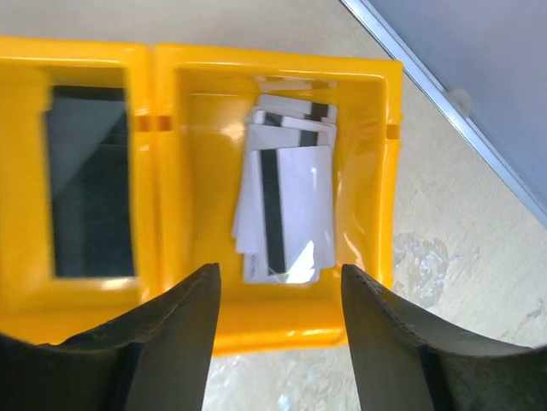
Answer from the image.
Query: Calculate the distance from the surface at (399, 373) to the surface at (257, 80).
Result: About 0.165 meters.
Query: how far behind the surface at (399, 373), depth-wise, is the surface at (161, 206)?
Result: Around 0.103 meters, I think.
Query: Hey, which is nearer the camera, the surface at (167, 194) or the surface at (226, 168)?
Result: I'd say the surface at (167, 194).
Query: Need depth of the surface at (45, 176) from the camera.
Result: It's roughly 0.235 meters from the lens.
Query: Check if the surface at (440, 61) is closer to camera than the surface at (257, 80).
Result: No
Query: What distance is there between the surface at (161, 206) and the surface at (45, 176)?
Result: Roughly 0.109 meters.
